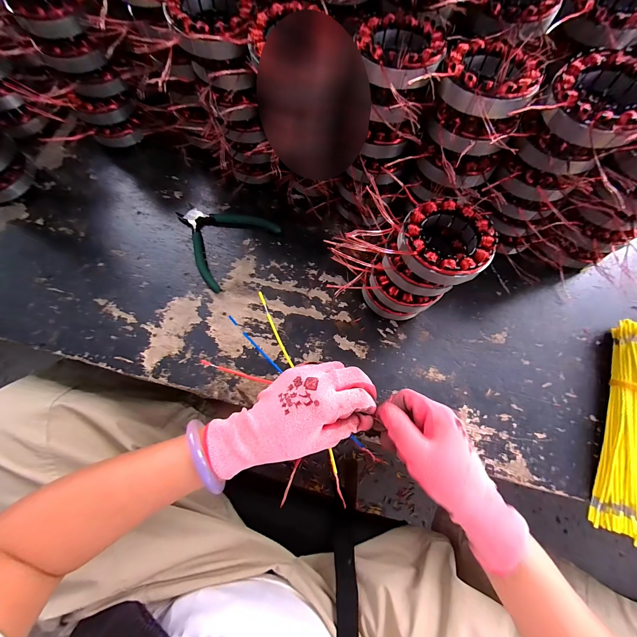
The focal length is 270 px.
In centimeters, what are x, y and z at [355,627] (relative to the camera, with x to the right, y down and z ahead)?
(4.2, 35.2, 31.2)

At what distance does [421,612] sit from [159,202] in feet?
2.134

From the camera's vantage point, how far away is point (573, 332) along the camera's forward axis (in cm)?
36.0

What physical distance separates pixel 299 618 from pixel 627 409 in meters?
0.434

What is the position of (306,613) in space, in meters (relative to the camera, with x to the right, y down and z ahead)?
(-0.013, 0.332, 0.308)

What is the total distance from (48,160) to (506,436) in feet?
2.432

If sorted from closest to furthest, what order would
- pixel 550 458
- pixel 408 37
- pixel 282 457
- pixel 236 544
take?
pixel 282 457, pixel 408 37, pixel 550 458, pixel 236 544

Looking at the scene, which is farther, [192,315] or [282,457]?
[192,315]

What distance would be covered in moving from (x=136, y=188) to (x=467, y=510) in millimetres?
570

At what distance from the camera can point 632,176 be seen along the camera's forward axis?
27.4 cm

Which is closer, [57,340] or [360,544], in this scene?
[57,340]

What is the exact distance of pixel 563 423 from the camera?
322 mm

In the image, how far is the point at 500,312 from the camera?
0.372 metres

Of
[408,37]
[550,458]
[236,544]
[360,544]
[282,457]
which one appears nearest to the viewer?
[282,457]

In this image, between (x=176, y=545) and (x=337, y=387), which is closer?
(x=337, y=387)

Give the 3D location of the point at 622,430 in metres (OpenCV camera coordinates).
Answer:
(0.335, 0.124, 0.301)

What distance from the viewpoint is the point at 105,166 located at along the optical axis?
0.435 meters

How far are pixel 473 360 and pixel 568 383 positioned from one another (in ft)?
0.377

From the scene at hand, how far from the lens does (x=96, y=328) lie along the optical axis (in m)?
0.344

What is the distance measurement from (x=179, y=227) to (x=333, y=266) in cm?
23.3

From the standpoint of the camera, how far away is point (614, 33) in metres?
0.274

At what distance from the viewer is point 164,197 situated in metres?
0.415

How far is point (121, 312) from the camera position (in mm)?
356
